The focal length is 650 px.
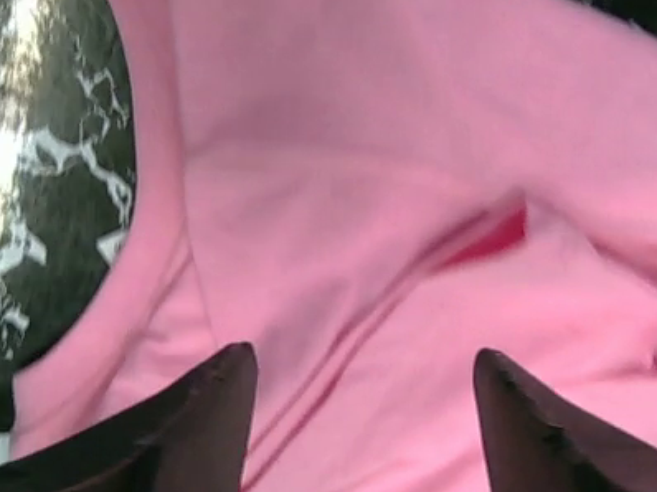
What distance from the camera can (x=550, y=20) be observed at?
201 millimetres

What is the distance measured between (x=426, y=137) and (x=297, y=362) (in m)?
0.09

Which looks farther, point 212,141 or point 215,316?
point 215,316

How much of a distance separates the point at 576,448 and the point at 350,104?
0.14 metres

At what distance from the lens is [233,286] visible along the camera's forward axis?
0.22m

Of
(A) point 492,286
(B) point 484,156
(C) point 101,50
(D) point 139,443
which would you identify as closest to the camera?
(D) point 139,443

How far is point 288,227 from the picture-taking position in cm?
21.6

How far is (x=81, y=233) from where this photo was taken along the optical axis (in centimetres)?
20.9

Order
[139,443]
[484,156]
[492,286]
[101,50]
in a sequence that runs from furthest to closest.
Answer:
[492,286], [484,156], [101,50], [139,443]

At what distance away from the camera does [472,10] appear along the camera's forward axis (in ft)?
0.65

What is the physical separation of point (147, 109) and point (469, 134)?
10.1 centimetres

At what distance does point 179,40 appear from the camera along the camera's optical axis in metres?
0.19

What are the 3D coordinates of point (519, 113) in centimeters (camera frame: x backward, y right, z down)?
(-21.1, 6.3, -4.4)

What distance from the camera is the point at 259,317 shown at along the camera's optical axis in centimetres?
22.5

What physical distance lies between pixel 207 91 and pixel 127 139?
0.03 metres

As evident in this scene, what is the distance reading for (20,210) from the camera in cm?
20.3

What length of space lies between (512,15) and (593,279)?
4.23 inches

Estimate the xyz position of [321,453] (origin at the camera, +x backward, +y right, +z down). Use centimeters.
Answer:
(-25.4, -0.3, 8.3)

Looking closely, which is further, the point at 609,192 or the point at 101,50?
the point at 609,192

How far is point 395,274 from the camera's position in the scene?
0.755 ft

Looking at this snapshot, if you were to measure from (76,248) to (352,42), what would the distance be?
108mm

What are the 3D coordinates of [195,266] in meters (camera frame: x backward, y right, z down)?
(-0.216, -0.044, 0.007)

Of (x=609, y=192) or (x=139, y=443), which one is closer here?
(x=139, y=443)
